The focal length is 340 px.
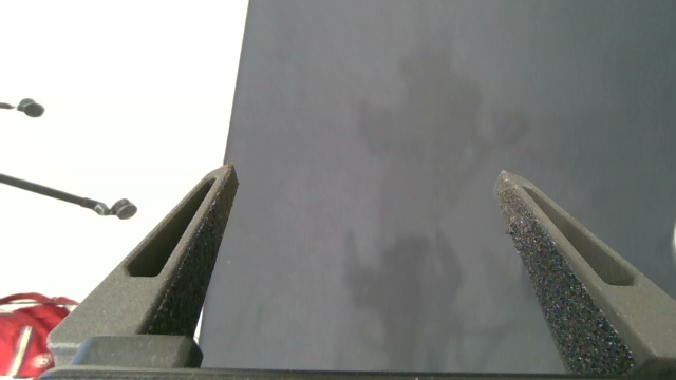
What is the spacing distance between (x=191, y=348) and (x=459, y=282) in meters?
0.362

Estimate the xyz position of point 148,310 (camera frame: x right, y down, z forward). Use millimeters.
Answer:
(-38, 24, 68)

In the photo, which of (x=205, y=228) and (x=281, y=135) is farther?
(x=281, y=135)

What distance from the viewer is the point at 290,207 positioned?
1.412 feet

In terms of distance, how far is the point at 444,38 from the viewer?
0.413 metres

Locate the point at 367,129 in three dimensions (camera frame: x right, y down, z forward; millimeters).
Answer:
(36, -74, 420)

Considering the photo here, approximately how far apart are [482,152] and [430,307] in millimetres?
184

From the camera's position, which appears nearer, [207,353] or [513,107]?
[513,107]

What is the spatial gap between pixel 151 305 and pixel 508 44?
1.464ft

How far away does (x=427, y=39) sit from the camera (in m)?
0.417

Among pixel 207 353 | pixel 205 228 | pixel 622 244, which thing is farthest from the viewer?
pixel 207 353

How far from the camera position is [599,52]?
37.4cm

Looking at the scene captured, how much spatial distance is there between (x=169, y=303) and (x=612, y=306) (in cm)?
9.5

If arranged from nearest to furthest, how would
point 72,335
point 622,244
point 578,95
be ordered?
point 72,335, point 622,244, point 578,95

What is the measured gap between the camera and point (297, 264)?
1.380 feet

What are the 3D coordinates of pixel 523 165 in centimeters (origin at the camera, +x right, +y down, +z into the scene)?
(20.5, -2.7, 37.7)

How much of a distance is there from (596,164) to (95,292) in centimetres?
43.9

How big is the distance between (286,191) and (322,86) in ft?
0.468

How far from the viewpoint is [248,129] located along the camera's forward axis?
0.454 m

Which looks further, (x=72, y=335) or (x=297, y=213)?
(x=297, y=213)

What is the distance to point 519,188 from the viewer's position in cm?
11.2

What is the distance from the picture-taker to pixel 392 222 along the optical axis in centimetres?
40.1

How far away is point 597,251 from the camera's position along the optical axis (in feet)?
0.292
